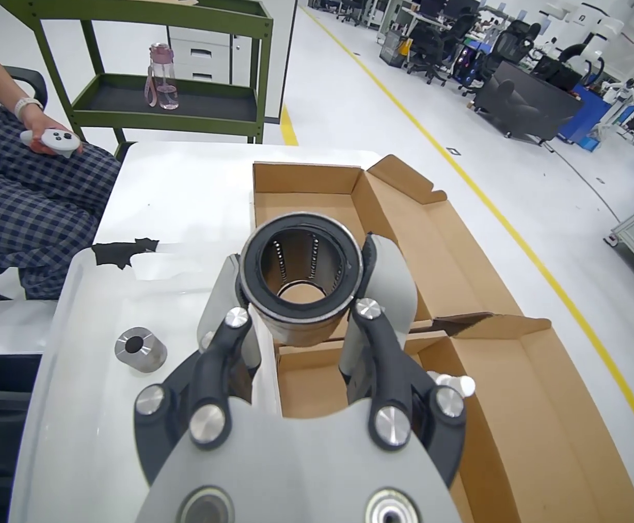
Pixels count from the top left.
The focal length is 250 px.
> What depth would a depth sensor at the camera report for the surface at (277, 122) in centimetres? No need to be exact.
The depth is 184 centimeters.
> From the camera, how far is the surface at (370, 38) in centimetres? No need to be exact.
That's 453 centimeters.
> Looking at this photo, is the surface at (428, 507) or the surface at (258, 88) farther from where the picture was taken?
The surface at (258, 88) sits farther back.
